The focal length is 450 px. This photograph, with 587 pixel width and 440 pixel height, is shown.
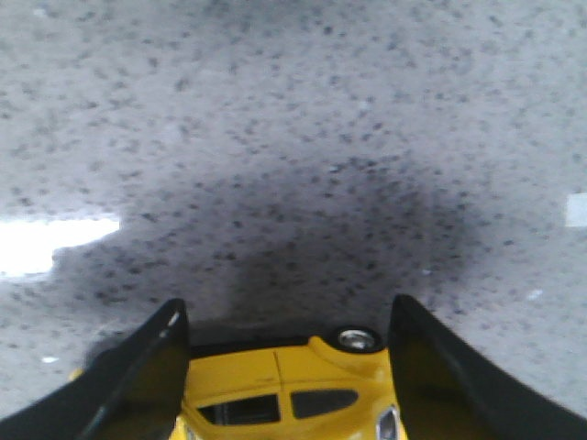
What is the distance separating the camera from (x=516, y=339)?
0.16 meters

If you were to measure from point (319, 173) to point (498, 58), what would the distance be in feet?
0.22

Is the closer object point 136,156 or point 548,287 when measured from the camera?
point 136,156

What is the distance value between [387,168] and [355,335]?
0.173ft

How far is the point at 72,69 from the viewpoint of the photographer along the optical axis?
4.72 inches

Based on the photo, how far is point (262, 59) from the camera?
0.422 feet

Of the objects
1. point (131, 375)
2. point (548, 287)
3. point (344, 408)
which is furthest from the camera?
point (548, 287)

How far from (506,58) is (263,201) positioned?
0.289 feet

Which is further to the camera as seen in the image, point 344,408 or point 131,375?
point 344,408

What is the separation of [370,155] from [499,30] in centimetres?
5.5

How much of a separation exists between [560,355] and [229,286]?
0.415 feet

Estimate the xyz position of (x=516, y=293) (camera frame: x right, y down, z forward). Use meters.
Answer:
(0.079, 0.030, 0.160)

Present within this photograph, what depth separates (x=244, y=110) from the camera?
0.427 feet

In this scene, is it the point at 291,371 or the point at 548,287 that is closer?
the point at 291,371

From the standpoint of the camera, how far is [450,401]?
0.257 ft

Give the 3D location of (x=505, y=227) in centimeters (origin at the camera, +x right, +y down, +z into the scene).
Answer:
(7.3, 0.6, 15.4)

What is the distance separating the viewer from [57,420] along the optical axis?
6.5 centimetres

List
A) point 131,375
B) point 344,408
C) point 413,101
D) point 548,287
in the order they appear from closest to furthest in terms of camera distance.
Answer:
point 131,375, point 344,408, point 413,101, point 548,287

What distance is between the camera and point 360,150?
0.14m

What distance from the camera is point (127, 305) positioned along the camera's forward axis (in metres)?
0.13

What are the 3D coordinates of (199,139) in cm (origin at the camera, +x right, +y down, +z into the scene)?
(-2.6, -2.0, 12.9)

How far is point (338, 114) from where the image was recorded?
5.34 inches

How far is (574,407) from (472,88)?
0.13 m
